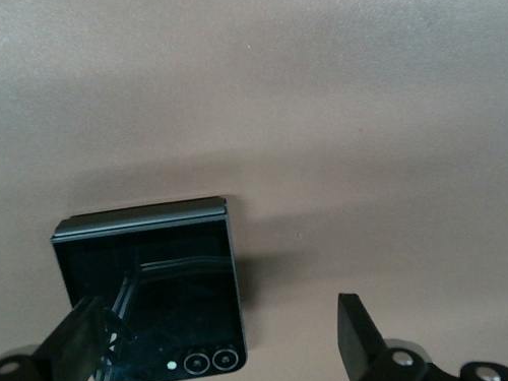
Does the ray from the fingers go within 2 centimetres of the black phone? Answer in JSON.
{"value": false}

